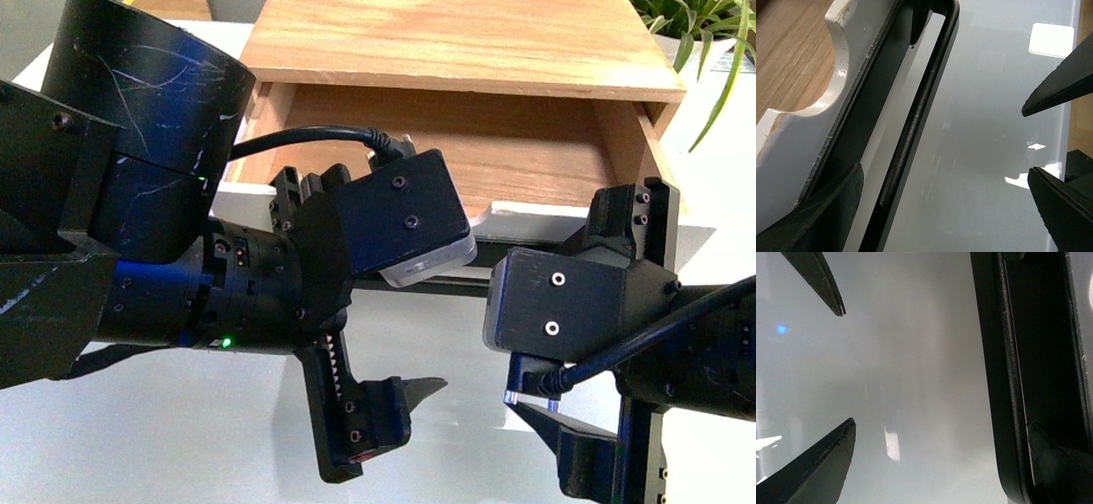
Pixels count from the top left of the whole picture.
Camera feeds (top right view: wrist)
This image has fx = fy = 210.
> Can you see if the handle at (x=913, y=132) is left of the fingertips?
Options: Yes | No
Yes
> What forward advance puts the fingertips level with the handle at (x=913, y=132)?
0.006 metres.
